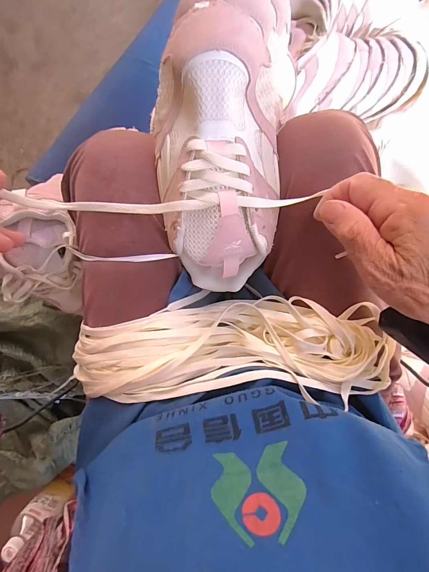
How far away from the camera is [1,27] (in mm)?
733

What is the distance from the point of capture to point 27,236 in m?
0.372

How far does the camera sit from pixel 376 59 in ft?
1.853

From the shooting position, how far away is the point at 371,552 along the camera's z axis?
17.0 centimetres

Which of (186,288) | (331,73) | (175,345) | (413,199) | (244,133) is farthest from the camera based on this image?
(331,73)

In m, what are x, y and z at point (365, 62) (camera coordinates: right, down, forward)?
(0.287, -0.424, 0.566)

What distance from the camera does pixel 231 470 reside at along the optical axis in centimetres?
22.3

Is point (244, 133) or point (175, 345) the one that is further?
point (175, 345)

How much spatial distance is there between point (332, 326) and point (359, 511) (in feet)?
0.457

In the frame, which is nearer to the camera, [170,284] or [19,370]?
[170,284]

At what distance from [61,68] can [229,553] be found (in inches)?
39.01

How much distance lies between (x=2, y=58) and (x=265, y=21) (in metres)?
0.843

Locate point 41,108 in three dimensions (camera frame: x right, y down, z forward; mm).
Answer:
(-430, -439, 741)

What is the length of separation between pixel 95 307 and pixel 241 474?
0.672ft

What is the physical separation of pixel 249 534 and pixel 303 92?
657mm

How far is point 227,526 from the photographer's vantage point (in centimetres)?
19.0

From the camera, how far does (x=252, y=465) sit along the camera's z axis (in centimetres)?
22.6

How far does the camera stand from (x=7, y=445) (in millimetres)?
583

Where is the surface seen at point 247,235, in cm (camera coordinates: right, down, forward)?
(2.9, -4.4, 26.0)

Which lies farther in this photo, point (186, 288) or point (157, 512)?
point (186, 288)

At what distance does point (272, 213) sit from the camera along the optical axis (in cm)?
26.7

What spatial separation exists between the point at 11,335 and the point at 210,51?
0.615 metres

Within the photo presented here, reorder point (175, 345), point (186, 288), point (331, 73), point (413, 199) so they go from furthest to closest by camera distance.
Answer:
point (331, 73)
point (186, 288)
point (175, 345)
point (413, 199)
